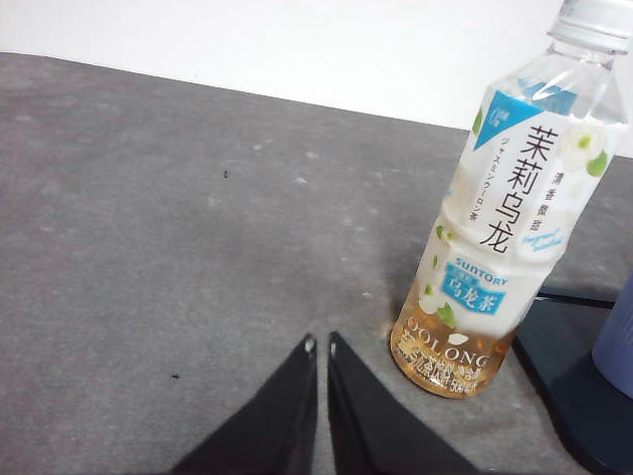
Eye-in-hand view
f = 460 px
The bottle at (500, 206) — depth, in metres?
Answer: about 0.205 metres
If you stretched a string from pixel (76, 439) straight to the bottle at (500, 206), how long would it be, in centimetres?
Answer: about 22.1 centimetres
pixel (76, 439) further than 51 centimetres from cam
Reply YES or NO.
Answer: NO
